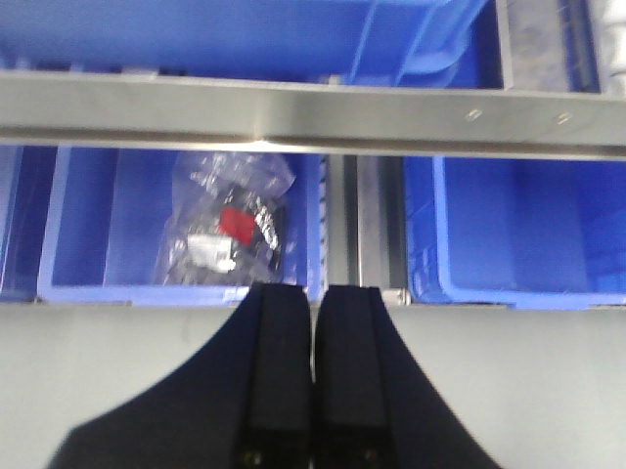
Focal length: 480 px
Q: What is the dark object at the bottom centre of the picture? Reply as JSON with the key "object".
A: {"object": "gripper fingers"}
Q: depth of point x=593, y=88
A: 27.5 centimetres
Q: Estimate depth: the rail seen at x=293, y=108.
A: 28.8 centimetres
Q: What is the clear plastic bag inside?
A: a blue bin
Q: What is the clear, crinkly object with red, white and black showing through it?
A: a plastic bag with items inside
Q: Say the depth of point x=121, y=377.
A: 91.3 centimetres
